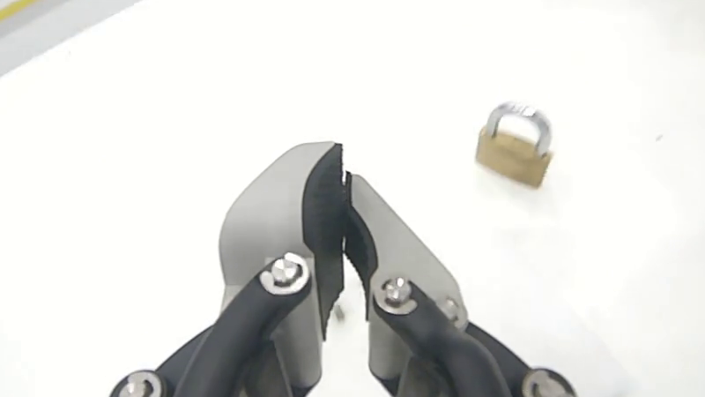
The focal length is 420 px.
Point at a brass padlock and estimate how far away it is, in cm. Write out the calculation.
Location: (523, 160)
Edge pixels: (484, 127), (551, 155)
Size in the image = sqrt((551 - 484)^2 + (155 - 127)^2) = 73 px
True size ≈ 4.2 cm
Distance from the camera = focal length * true size / size in the image = 420 * 4.2 / 73 = 24.2 cm
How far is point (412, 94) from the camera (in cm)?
32.6
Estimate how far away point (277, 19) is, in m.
0.40
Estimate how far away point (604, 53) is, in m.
0.32
